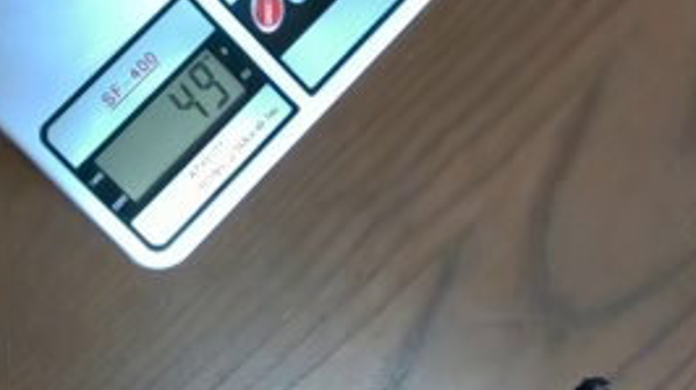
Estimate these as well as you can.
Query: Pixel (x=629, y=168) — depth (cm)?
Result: About 33.3 cm from the camera.
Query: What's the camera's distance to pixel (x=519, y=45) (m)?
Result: That's 0.325 m.
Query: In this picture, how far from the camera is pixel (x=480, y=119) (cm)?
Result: Looks like 31.8 cm.
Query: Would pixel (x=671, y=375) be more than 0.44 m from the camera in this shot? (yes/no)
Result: No
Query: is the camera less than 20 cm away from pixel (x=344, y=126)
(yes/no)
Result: No
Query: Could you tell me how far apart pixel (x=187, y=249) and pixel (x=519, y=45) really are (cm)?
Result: roughly 14.5 cm
